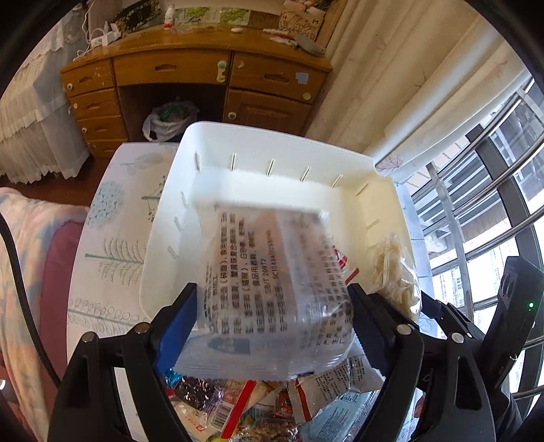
The white plastic bin seen at x=272, y=135 appears at a camera distance of 26.4 centimeters.
Of the pair the tree-print tablecloth seen at x=112, y=238 and the wooden desk seen at x=203, y=68, the one farther out is the wooden desk.
The camera is separated from point x=240, y=187 by 31.7 centimeters.
Looking through the camera, point x=141, y=212 is about 26.4 centimeters away.
From the viewpoint of this photo, point x=200, y=292 is 10.1 centimeters away.
The depth at point x=326, y=383 is 17.3 centimeters.
Measured in 3D, the distance from the white plastic bin seen at x=272, y=135 to the wooden desk seen at x=203, y=68 is 56.4 centimeters.
